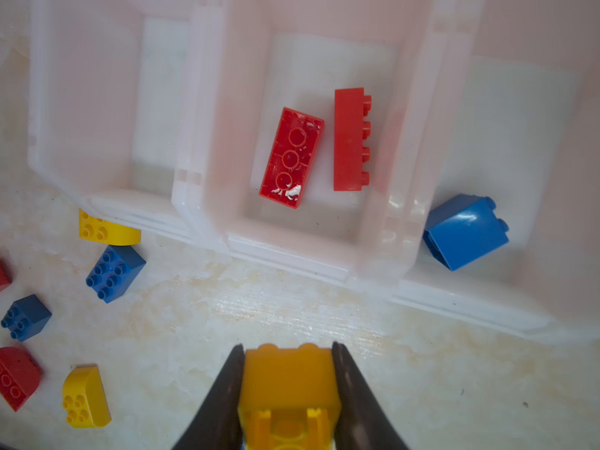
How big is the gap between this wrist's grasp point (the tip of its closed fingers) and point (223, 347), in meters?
0.184

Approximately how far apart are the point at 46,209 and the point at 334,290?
1.033 feet

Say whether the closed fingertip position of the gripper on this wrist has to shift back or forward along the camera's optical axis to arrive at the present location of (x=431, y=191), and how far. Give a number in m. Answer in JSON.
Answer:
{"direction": "forward", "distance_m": 0.030}

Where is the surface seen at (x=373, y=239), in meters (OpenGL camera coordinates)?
(0.040, -0.007, -0.143)

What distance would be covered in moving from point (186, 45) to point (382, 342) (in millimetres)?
295

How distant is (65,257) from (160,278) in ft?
0.387

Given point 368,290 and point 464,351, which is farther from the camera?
point 464,351

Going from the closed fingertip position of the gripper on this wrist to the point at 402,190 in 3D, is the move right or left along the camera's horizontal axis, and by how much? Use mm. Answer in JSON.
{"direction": "right", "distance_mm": 57}

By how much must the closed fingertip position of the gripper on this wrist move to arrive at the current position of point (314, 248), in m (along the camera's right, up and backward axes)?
(0.016, 0.031, -0.091)

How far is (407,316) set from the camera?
221 mm

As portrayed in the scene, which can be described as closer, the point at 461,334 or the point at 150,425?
the point at 461,334

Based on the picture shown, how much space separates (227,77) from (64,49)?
0.121 m

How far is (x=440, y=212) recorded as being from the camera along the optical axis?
18.6 centimetres

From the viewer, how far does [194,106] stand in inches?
5.42

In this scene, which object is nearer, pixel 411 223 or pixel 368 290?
pixel 411 223

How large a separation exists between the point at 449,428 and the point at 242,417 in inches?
9.56

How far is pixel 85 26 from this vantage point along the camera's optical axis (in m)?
0.166

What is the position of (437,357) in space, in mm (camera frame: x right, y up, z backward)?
(114, -103, -222)

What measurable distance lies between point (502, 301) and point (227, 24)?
0.224 m

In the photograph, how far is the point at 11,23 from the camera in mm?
232

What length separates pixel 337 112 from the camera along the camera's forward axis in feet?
0.555

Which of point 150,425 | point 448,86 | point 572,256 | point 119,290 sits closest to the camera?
point 448,86

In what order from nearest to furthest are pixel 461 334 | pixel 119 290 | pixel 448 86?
1. pixel 448 86
2. pixel 461 334
3. pixel 119 290

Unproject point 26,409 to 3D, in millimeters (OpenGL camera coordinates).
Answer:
(-344, -217, -309)

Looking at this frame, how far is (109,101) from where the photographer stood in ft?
0.644

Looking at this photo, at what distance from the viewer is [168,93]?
0.713 feet

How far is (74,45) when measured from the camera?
0.531 ft
